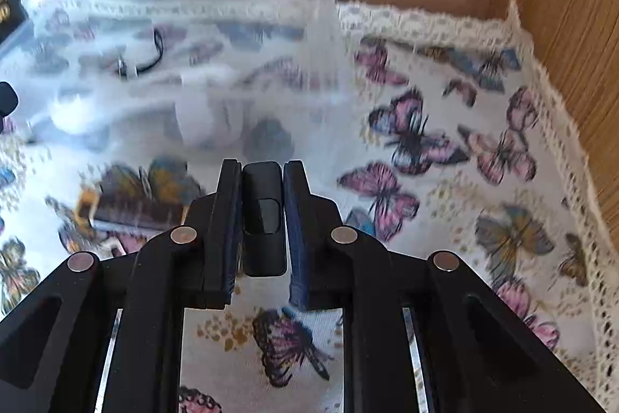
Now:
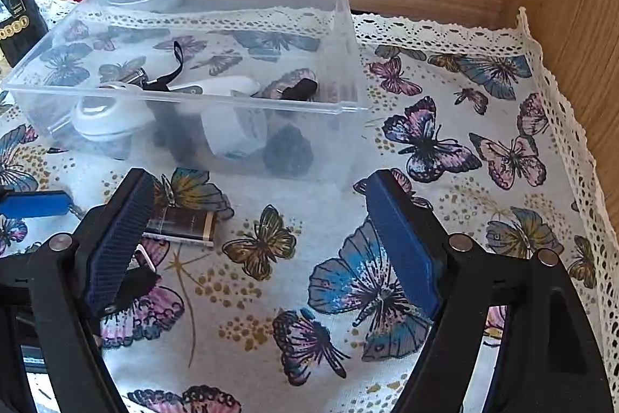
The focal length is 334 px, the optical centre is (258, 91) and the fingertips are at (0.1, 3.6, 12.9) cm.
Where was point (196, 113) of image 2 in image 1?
[171, 104]
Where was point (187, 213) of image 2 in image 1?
[163, 207]
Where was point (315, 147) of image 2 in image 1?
[296, 139]
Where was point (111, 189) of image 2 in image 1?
[88, 182]
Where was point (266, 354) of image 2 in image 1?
[246, 355]
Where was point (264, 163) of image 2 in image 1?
[244, 155]
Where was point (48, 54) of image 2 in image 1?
[29, 44]
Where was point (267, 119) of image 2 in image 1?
[244, 110]
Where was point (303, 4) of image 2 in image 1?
out of view
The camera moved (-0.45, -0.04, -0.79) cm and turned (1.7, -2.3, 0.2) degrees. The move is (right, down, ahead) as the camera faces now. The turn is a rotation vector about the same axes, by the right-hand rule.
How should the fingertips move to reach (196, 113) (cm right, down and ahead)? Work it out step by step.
Match in image 1: (171, 104)
Lens distortion: too large to triangulate
Estimated depth ≈ 18.1 cm
Right of the camera = (x - centre x) * depth / focal length = (196 - 258) * 18.1 / 334 = -3.4 cm
Down from the camera = (y - centre y) * depth / focal length = (113 - 91) * 18.1 / 334 = 1.2 cm
From the fingertips = (right, down, depth) - fingertips = (-3.4, 1.2, 18.1) - (0.1, 3.6, 12.9) = (-3.5, -2.4, 5.2) cm
Between the fingers? no
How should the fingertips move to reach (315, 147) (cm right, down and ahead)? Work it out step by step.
Match in image 1: (296, 139)
Lens distortion: small
Without the rotation = (296, 139) rotated by (-1.7, 2.3, -0.2) degrees = (310, 149)
Disparity in x = 310 - 315 = -5 px, too small to triangulate
Estimated depth ≈ 18.7 cm
Right of the camera = (x - centre x) * depth / focal length = (315 - 258) * 18.7 / 334 = 3.2 cm
Down from the camera = (y - centre y) * depth / focal length = (147 - 91) * 18.7 / 334 = 3.1 cm
From the fingertips = (right, down, depth) - fingertips = (3.2, 3.1, 18.7) - (0.1, 3.6, 12.9) = (3.1, -0.5, 5.8) cm
Between the fingers? no
